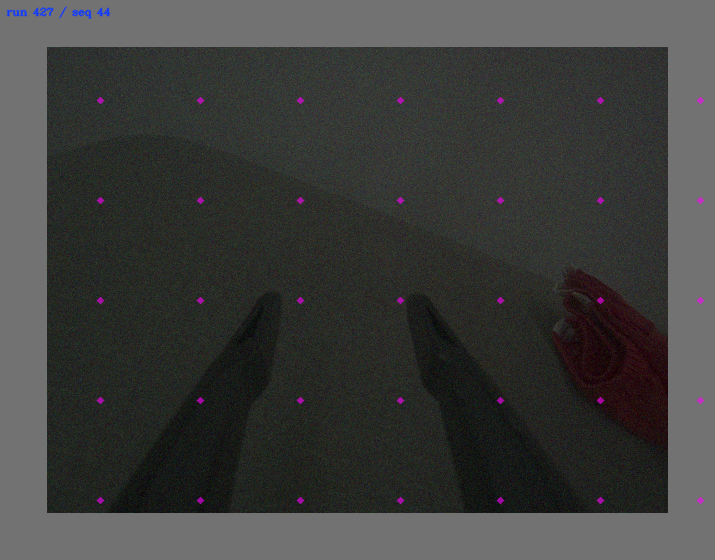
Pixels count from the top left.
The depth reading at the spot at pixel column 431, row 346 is 83mm.
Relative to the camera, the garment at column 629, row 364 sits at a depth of 254mm.
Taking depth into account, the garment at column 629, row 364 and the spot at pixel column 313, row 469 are 263mm apart.
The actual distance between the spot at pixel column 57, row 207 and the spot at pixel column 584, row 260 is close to 883mm.
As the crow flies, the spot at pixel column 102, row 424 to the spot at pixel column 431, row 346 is 165mm.
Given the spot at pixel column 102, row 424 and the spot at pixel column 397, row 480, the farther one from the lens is the spot at pixel column 397, row 480.
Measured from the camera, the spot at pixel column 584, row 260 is 706mm away.
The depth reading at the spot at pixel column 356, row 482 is 162mm.
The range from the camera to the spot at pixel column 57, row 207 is 227mm.
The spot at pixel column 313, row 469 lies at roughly 159mm from the camera.
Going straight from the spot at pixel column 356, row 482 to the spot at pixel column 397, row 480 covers 25mm.
